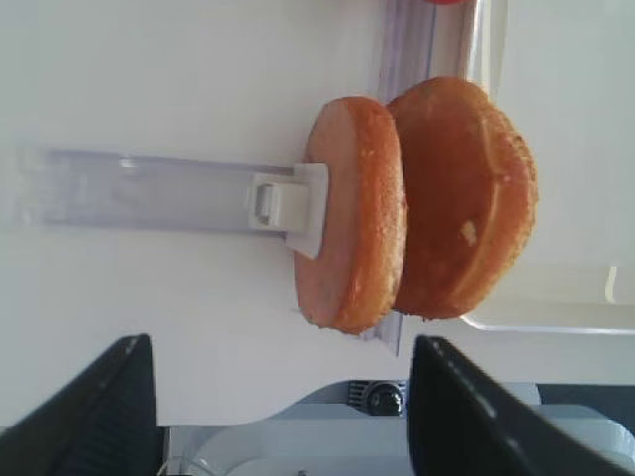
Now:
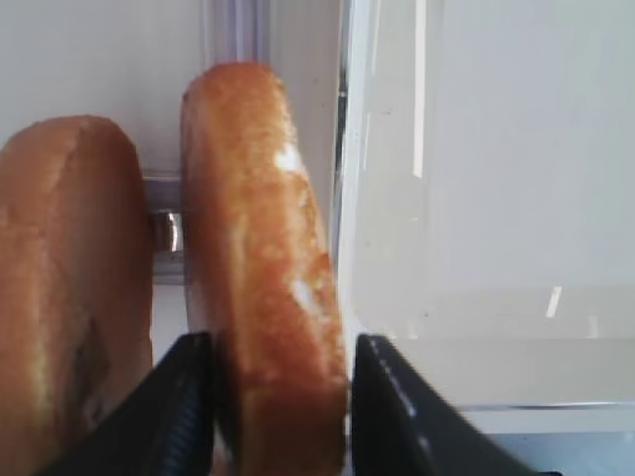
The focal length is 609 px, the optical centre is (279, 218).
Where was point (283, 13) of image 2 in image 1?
[413, 80]
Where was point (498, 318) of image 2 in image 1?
[524, 284]
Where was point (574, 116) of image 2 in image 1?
[559, 152]
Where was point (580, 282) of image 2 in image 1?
[569, 259]
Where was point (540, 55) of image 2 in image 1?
[541, 116]
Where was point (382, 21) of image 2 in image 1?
hidden
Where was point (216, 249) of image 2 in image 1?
[463, 136]
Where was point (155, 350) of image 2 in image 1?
[308, 300]
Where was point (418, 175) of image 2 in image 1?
hidden
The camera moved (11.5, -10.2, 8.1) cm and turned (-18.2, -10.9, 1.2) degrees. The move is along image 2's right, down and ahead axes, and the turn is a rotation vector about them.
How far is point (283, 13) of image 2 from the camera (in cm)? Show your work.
Match in image 1: (413, 80)
Lens distortion: small
Without the rotation = (413, 80) rotated by (18.2, 10.9, -1.2) degrees = (566, -172)
Parallax in x = 566 - 283 = 283 px
Pixels from centre = 566 - 279 = 287 px
Depth = (focal length · move right - pixels from centre · move ahead) / parallax = (609 · 11.5 - 287 · 8.1) / 283 = (7003.5 - 2324.7) / 283 = 4678.8 / 283 = 16.5 cm
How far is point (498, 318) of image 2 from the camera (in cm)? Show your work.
Match in image 1: (524, 284)
Lens distortion: small
Without the rotation = (524, 284) rotated by (18.2, 10.9, -1.2) degrees = (678, 77)
Parallax in y = 77 - 318 = -241 px
Pixels from centre = 77 - 218 = -141 px
Depth = (focal length · move down - pixels from centre · move ahead) / parallax = (609 · (-10.2) - (-141) · 8.1) / (-241) = (-6211.8 - (-1142.1)) / (-241) = -5069.7 / (-241) = 21.0 cm
